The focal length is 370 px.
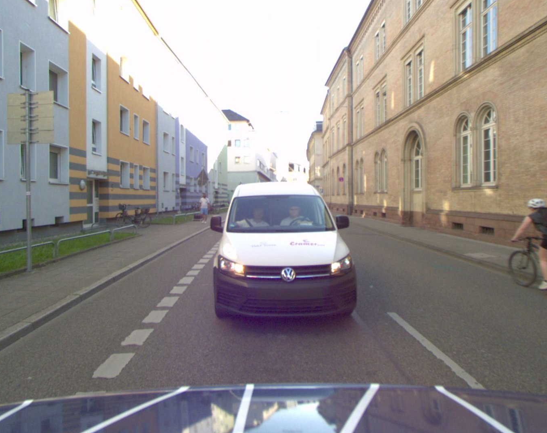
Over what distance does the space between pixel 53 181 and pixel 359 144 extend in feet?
73.4

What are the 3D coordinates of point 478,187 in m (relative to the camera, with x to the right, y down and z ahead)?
(6.92, -1.01, 13.02)

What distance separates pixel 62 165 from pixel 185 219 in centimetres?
1034

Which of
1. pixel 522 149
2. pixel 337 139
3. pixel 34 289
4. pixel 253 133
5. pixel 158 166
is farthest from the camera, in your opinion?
pixel 253 133

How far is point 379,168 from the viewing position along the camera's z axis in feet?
81.8

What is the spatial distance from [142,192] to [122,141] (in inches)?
151

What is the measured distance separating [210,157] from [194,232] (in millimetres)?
25476

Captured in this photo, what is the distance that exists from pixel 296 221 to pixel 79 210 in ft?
36.4

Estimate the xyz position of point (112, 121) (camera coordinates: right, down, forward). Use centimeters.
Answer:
(-758, -448, 1670)

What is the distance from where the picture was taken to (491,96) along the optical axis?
1203cm

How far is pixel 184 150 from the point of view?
30.0 metres

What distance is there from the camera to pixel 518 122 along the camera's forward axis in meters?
10.8

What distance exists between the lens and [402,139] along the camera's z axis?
20.0m

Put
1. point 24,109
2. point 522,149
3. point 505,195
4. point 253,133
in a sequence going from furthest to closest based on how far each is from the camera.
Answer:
point 253,133
point 505,195
point 522,149
point 24,109

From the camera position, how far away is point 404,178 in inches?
776

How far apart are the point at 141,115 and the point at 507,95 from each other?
17314 mm

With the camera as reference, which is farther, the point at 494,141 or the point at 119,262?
the point at 494,141

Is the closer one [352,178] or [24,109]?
[24,109]

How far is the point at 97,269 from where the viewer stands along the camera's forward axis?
26.8ft

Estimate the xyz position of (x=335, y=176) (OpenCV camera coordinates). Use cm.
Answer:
(619, -411, 3825)

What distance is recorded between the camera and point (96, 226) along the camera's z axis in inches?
547

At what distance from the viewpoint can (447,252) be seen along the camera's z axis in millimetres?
11175

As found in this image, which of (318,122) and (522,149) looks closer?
(522,149)
